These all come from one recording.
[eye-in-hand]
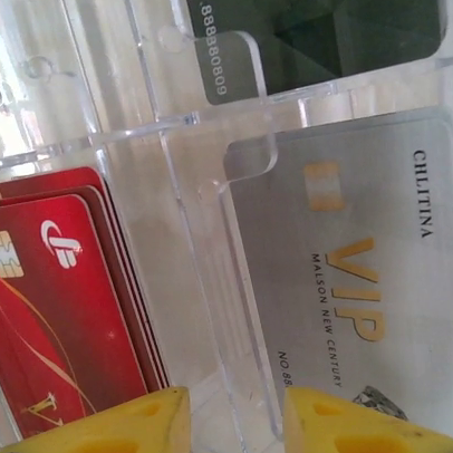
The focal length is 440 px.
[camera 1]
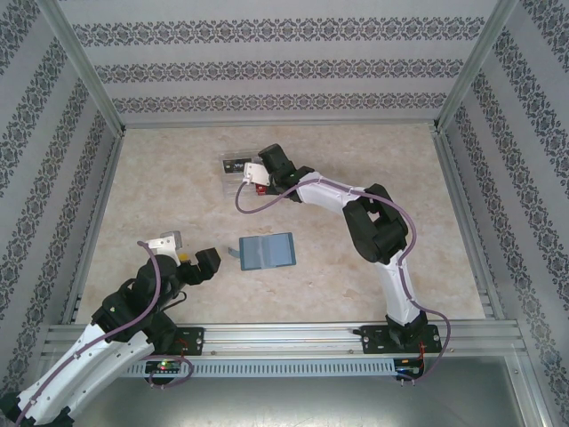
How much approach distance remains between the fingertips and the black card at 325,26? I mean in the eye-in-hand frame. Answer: Looks like 0.026 m.
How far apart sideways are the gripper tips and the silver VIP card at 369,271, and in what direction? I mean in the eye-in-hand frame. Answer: Maybe 0.029 m to the right.
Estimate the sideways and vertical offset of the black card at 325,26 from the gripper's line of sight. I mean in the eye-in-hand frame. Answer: Adjust 0.017 m to the right and 0.073 m up.
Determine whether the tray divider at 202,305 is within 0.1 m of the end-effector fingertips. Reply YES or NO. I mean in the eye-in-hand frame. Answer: YES
